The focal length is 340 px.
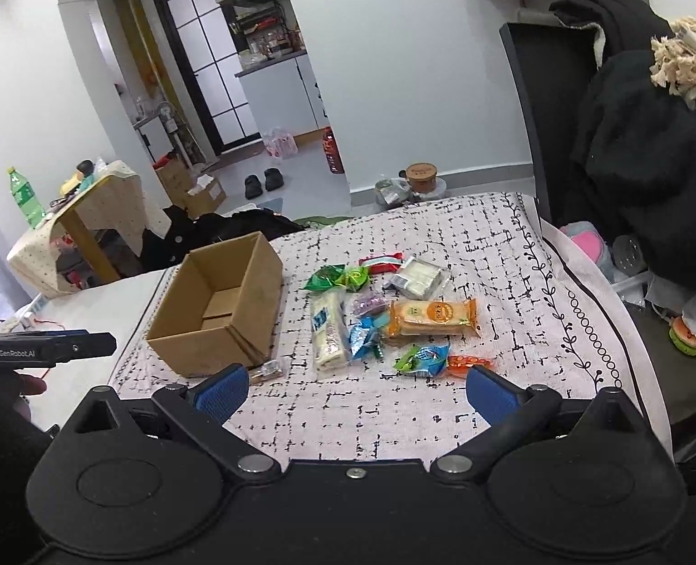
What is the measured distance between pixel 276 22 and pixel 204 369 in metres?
2.92

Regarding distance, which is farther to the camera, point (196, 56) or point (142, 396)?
point (196, 56)

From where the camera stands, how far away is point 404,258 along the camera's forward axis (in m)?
0.50

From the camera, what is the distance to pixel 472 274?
1.380 ft

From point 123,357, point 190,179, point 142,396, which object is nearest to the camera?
point 142,396

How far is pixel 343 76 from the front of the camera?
1.22 m

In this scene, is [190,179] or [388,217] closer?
[388,217]

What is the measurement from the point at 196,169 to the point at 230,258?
114.47 inches

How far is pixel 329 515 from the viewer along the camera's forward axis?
0.04 metres

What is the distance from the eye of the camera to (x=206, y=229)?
1.58m

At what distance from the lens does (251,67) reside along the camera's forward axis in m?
2.13

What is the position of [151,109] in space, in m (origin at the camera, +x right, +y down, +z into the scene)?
(-1.827, -1.598, 2.445)

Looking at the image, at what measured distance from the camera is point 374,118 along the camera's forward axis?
4.414 ft

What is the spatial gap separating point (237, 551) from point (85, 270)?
1733 millimetres

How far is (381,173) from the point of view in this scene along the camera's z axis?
1.53 meters

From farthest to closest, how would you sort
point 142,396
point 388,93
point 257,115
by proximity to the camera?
point 257,115
point 388,93
point 142,396

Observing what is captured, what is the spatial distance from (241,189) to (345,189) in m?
0.88

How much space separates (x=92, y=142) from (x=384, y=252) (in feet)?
5.84

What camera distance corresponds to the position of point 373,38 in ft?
3.58

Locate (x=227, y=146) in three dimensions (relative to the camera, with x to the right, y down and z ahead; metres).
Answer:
(-1.219, -1.375, 3.087)

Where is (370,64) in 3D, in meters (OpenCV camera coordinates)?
(0.084, -0.889, 1.174)

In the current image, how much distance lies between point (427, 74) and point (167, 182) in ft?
5.29

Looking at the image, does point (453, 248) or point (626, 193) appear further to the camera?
point (453, 248)
